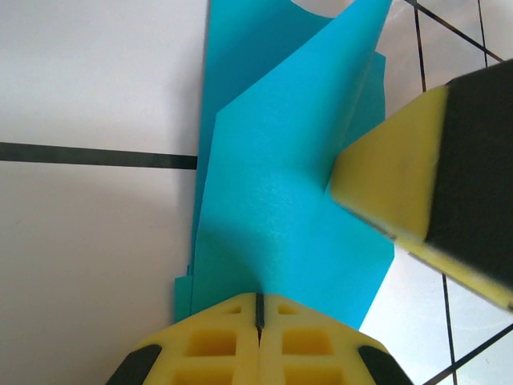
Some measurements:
From the viewpoint of this photo, the paper at (281, 201) is 10 cm away.
